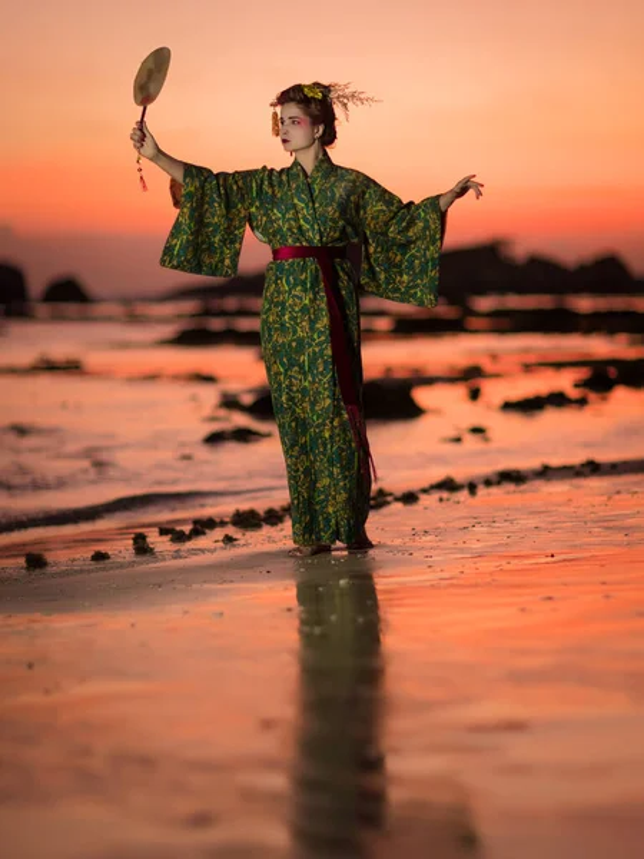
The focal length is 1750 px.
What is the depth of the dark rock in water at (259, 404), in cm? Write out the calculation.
Opposite edges: (265, 389), (265, 419)
Real span ≈ 29.2 cm
Apparent span = 419 - 389 = 30 px
Distance from the camera = focal length * real span / apparent span = 1750 * 29.2 / 30 = 1703.3 cm
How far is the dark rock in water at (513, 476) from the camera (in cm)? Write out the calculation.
Opposite edges: (496, 476), (527, 477)
Real span ≈ 17.2 cm
Apparent span = sqrt((527 - 496)^2 + (477 - 476)^2) = 31 px
Distance from the camera = focal length * real span / apparent span = 1750 * 17.2 / 31 = 971.0 cm
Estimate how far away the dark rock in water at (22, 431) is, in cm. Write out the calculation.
Opposite edges: (4, 427), (35, 432)
Real span ≈ 27.0 cm
Apparent span = sqrt((35 - 4)^2 + (432 - 427)^2) = 31 px
Distance from the camera = focal length * real span / apparent span = 1750 * 27.0 / 31 = 1524.2 cm
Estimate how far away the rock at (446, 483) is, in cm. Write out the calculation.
Opposite edges: (429, 485), (464, 486)
Real span ≈ 19.2 cm
Apparent span = sqrt((464 - 429)^2 + (486 - 485)^2) = 35 px
Distance from the camera = focal length * real span / apparent span = 1750 * 19.2 / 35 = 960.0 cm
